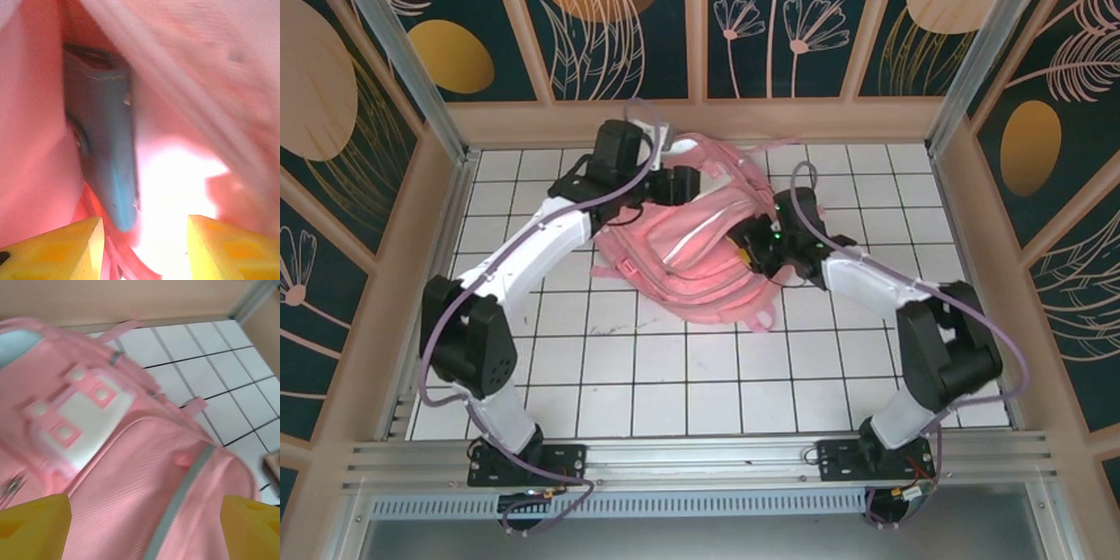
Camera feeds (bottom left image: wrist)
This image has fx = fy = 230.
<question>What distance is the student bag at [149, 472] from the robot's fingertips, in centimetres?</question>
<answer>About 14.5cm straight-line.</answer>
